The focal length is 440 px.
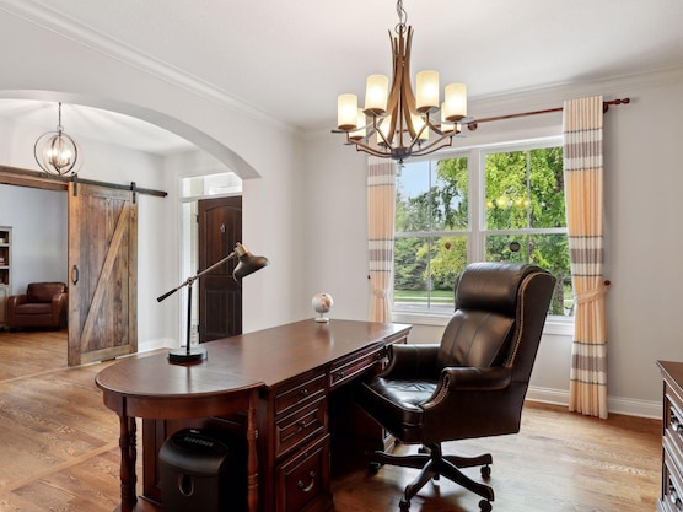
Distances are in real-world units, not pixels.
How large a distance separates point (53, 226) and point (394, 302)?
711 cm

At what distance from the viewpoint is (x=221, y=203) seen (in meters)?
5.49

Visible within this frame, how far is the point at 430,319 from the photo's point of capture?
419 cm

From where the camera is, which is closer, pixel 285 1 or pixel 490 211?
pixel 285 1

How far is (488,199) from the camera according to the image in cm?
408

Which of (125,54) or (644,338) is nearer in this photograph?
(125,54)

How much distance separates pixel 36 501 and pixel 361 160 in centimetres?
370

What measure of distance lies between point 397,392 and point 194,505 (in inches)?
44.1

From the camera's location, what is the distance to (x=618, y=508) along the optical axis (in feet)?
7.20

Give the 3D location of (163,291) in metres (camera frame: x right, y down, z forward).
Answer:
(-2.48, 0.50, 6.01)

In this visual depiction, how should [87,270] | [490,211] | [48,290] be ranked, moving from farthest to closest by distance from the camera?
[48,290] → [87,270] → [490,211]

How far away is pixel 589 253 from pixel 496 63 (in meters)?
1.64

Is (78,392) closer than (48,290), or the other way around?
(78,392)

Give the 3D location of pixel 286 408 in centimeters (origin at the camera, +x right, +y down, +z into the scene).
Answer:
(-22, 62, 177)

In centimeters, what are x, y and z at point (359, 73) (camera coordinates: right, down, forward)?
(13, -140, 334)

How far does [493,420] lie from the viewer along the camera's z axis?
2.17 meters

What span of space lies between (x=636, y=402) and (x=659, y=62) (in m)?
2.56

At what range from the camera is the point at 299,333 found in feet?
8.97

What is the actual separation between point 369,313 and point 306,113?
6.83 ft

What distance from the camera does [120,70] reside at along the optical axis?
9.37 feet

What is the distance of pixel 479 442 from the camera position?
117 inches

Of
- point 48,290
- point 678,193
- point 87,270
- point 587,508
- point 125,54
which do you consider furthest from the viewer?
point 48,290

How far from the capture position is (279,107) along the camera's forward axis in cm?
410
